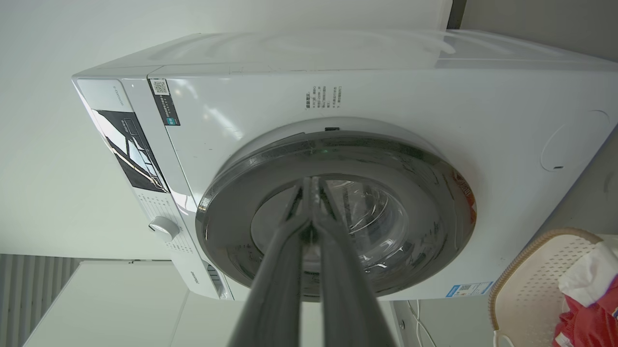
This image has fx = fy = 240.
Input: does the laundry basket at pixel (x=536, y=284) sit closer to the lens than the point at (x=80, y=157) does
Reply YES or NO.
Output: YES
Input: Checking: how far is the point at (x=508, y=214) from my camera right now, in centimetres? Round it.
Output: About 48 cm from the camera.
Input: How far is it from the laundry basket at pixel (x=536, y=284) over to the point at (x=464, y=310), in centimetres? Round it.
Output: It comes to 43 cm.
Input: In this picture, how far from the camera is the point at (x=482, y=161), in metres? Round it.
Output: Estimated at 0.40 m.
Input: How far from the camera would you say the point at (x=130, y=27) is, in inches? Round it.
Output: About 33 in.
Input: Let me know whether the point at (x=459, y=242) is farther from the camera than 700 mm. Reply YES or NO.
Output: NO
